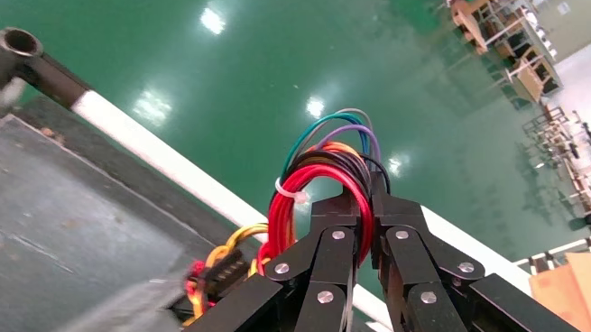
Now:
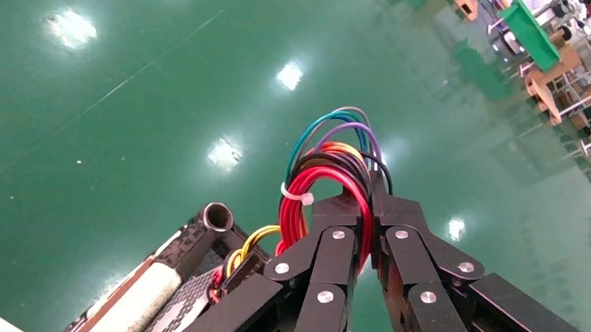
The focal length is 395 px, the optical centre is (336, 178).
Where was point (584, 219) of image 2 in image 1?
[511, 144]
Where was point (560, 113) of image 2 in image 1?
[486, 42]
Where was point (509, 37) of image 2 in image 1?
out of view
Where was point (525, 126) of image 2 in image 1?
[454, 58]
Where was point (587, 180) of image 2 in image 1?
[513, 108]
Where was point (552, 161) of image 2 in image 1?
[481, 92]
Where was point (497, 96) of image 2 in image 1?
[426, 28]
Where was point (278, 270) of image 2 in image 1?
on the gripper
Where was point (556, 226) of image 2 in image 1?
[481, 149]
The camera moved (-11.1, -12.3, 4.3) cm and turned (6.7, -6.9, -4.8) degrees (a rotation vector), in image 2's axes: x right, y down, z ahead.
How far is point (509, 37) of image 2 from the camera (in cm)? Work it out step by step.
Match in image 1: out of view, so can't triangulate
Depth by eye ≈ 379.4 cm
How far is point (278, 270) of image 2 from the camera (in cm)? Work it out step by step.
Match in image 1: it moves with the camera, so can't triangulate
Depth by eye ≈ 10.1 cm
